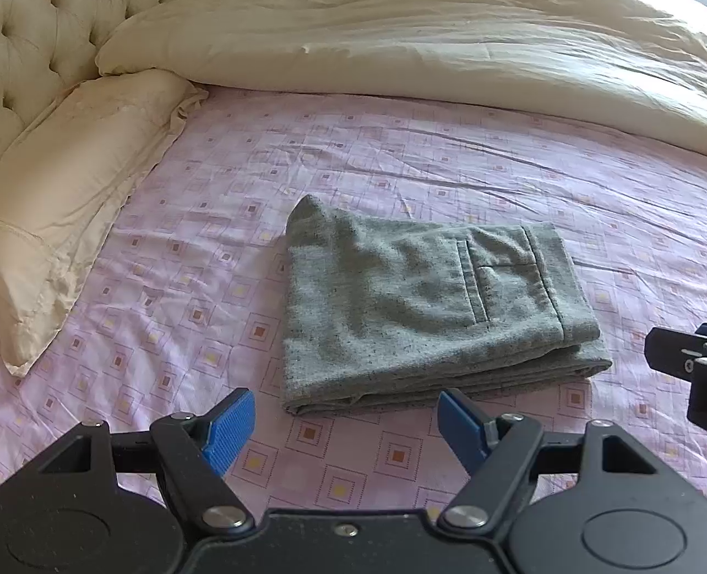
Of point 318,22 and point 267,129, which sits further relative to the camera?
point 318,22

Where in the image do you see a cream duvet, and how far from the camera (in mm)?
(453, 52), 676 mm

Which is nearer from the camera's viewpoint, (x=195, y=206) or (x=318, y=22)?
(x=195, y=206)

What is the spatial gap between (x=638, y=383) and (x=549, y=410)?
114 millimetres

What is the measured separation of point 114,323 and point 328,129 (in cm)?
43.8

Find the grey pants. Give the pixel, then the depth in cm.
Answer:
[426, 316], 36.9 cm

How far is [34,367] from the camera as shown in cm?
40.3

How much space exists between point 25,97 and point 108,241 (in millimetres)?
501

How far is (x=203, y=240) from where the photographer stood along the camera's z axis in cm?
50.1

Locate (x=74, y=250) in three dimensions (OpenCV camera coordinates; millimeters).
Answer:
(-406, -57, 503)

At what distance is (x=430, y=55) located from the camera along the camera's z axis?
662mm

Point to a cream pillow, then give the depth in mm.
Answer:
(41, 217), 457 mm

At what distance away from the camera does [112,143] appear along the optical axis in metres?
0.59

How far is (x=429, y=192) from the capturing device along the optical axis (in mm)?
527

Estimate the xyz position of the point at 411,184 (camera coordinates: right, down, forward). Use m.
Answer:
(0.078, -0.137, 0.539)

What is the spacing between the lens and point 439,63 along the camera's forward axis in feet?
2.14

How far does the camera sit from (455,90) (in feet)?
2.17

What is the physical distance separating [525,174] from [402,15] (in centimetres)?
58.3

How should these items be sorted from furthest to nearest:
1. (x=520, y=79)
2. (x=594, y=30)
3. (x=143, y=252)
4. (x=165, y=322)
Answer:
(x=594, y=30) → (x=520, y=79) → (x=143, y=252) → (x=165, y=322)

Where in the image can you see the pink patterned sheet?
(178,283)

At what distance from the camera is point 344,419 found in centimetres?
35.3
